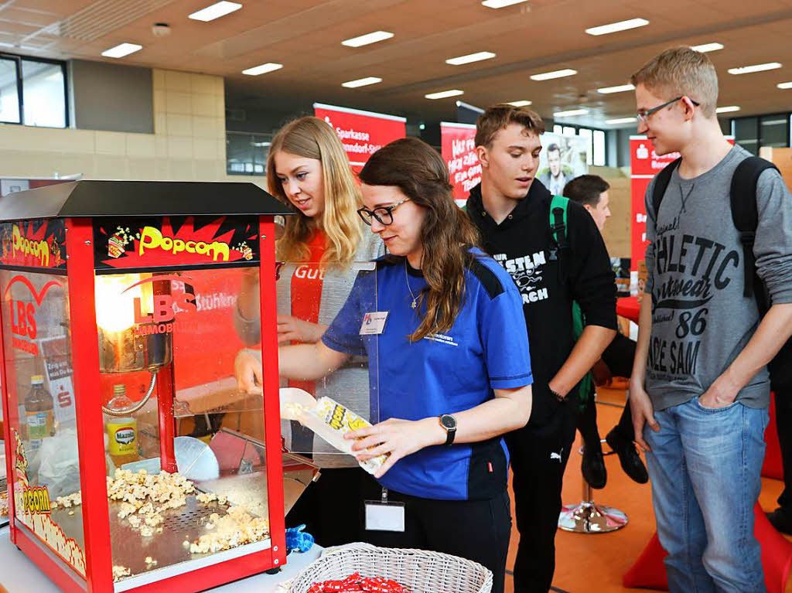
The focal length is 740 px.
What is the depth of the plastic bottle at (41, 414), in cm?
126.3
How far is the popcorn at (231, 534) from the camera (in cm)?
125.0
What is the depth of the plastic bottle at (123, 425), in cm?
121.2
